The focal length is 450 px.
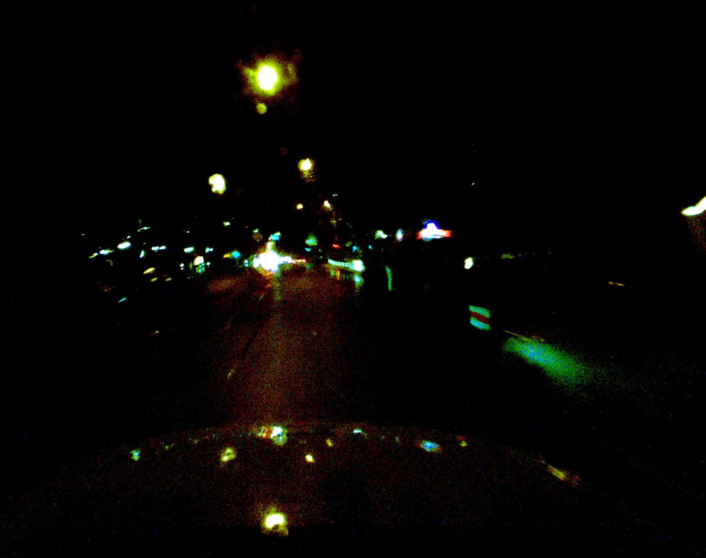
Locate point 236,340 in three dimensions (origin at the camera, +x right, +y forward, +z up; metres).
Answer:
(-2.06, 7.84, -1.09)

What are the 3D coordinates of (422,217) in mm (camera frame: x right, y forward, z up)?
(5059, 33697, 4420)

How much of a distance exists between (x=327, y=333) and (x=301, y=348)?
4.59 ft

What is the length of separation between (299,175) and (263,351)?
40.5 meters

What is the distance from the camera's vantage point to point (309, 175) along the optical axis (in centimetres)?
4030

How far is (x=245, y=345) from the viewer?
7.34 metres

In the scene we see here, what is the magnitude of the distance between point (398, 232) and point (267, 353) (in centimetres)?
3470

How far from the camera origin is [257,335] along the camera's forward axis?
8380 mm

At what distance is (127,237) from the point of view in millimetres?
56743

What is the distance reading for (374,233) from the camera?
1679 inches

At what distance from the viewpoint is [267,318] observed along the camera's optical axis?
419 inches

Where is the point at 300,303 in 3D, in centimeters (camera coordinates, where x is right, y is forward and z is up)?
(-160, 1357, -74)

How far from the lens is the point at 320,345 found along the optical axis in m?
7.45

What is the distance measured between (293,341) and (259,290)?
457 inches

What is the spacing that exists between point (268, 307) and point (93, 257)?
76.2 ft

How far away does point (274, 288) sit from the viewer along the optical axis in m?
20.3

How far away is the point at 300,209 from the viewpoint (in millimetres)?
54042

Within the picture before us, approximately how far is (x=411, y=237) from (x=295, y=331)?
25873 millimetres
